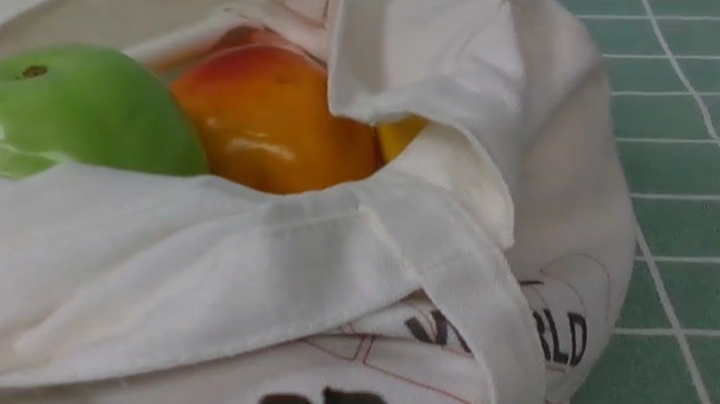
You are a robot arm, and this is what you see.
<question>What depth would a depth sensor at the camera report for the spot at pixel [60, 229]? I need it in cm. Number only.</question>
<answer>25.0</answer>
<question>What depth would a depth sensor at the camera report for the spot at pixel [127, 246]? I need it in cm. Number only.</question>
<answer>24.5</answer>
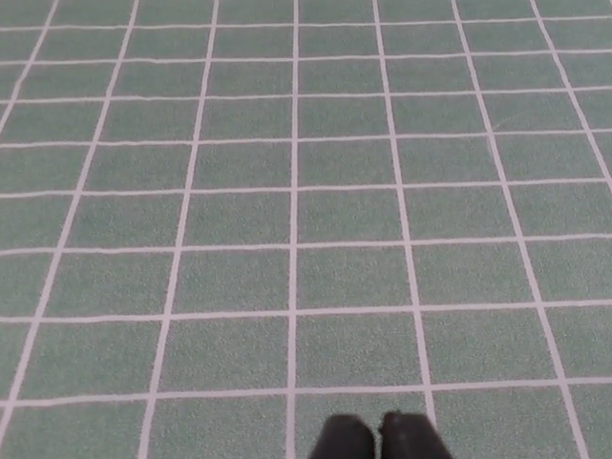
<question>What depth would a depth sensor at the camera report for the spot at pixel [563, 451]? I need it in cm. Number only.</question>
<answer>27.9</answer>
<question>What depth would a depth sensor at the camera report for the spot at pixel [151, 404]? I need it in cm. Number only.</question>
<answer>30.5</answer>
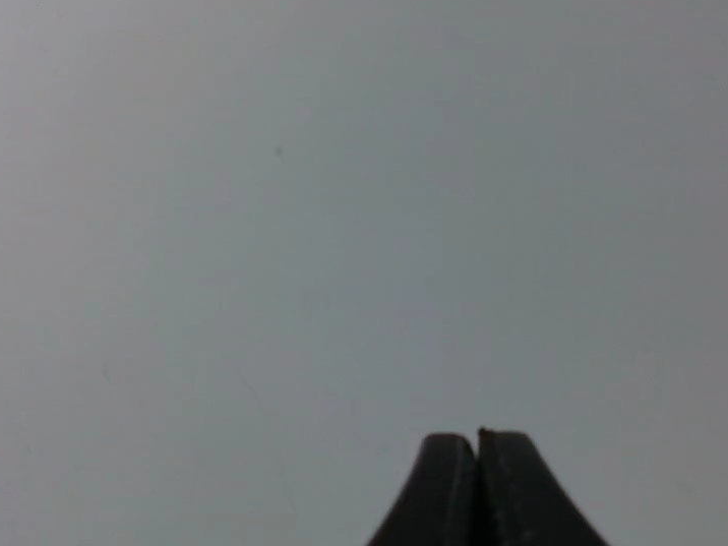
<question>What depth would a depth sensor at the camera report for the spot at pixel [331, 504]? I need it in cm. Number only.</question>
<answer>78.4</answer>
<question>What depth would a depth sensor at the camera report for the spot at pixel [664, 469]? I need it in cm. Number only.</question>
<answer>67.2</answer>
